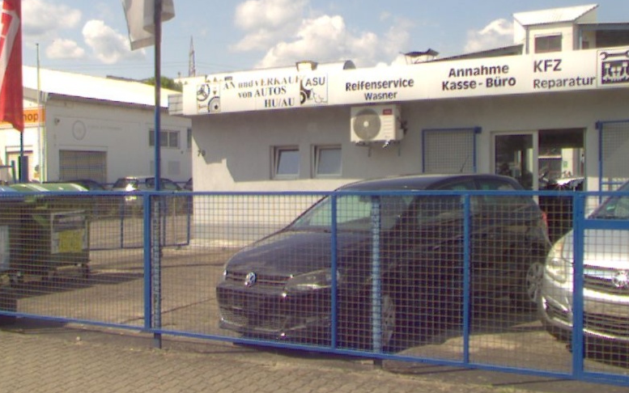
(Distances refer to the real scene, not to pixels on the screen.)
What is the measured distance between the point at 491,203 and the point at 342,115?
35.3ft

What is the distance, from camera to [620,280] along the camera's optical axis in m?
5.39

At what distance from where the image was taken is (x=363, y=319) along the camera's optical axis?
6.55 meters

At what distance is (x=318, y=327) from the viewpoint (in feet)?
21.1

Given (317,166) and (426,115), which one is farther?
(317,166)

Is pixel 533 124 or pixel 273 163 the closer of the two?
pixel 533 124

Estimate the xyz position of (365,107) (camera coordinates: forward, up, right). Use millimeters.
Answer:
(15781, 1697, 980)

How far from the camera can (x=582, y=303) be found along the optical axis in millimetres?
5918

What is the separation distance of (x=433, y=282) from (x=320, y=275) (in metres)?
0.96

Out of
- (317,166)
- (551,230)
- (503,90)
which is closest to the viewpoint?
(551,230)

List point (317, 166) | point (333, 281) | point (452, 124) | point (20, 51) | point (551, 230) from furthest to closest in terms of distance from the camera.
point (317, 166) > point (452, 124) > point (20, 51) > point (333, 281) > point (551, 230)

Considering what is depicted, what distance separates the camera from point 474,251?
5333 mm

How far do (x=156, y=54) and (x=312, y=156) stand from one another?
10045 mm

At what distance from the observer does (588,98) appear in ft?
45.9

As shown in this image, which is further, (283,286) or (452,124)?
(452,124)

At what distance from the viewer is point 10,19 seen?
12.8 metres

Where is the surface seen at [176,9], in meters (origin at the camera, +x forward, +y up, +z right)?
(6.51, 1.49, -1.15)

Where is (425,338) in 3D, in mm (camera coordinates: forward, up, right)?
(7469, -1263, 1011)

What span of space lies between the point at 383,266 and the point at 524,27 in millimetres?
75665

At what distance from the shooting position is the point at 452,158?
1505 centimetres

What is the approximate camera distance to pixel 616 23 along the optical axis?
73.6 meters

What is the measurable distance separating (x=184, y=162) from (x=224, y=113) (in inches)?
848

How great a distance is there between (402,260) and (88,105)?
2810cm
